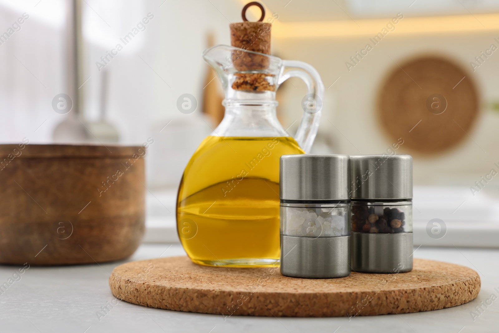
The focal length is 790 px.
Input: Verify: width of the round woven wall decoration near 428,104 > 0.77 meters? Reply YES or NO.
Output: NO.
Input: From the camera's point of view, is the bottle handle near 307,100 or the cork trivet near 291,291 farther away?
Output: The bottle handle is the more distant one.
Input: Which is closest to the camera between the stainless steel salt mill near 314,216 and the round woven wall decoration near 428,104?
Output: the stainless steel salt mill
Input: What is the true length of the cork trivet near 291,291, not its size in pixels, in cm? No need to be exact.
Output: 22 centimeters or so.
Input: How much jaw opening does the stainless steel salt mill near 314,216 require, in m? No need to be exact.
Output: That'd be about 0.04 meters.
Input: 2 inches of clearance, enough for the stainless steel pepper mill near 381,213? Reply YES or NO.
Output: YES.
